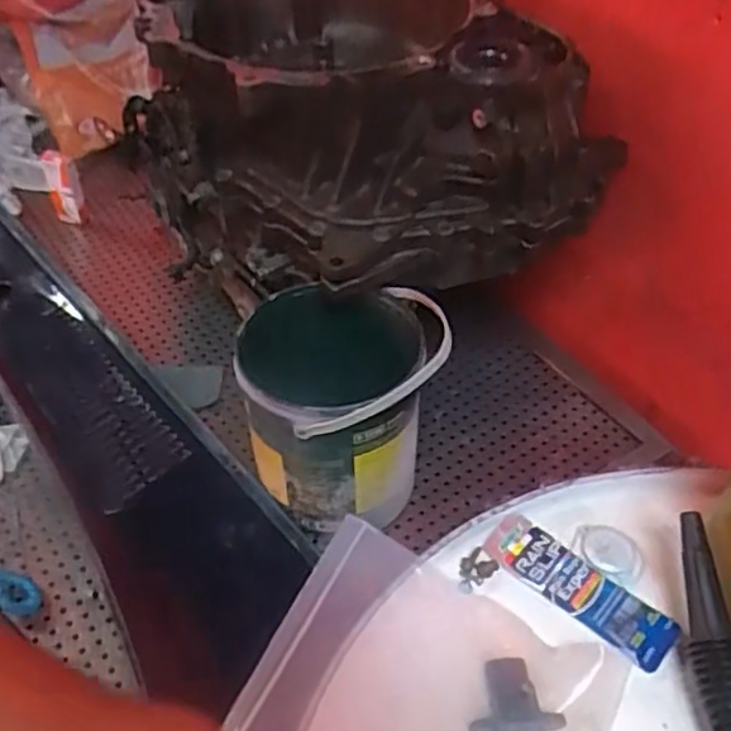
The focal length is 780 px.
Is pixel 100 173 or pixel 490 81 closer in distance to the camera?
pixel 490 81

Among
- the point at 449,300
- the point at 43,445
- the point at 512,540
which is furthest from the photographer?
the point at 449,300

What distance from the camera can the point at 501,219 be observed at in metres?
0.803

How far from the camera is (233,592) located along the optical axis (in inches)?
29.71

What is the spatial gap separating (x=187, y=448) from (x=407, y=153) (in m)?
0.378

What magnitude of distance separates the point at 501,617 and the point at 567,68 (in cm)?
55.1

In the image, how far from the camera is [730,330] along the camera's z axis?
973 millimetres

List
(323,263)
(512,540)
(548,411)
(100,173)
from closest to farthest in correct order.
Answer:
(512,540) < (323,263) < (548,411) < (100,173)

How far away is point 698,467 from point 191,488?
47.6 cm

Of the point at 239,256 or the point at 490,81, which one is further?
the point at 239,256

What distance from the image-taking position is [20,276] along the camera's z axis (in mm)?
1052

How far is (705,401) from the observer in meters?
1.015

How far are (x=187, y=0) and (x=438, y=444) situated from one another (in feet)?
2.219

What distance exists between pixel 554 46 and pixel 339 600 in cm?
62.2

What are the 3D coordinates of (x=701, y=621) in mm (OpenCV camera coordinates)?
(208, 159, 486)

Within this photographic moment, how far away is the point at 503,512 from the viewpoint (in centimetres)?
54.2

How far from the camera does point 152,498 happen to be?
78.9 cm

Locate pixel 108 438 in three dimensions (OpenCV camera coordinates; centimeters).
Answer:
(-29.4, 8.3, 88.2)

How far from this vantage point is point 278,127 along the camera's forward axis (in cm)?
80.6

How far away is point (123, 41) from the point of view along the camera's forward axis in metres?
1.536

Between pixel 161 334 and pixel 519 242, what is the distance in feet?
1.715

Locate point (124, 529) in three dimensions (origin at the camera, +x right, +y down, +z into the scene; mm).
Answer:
(-243, 165, 775)
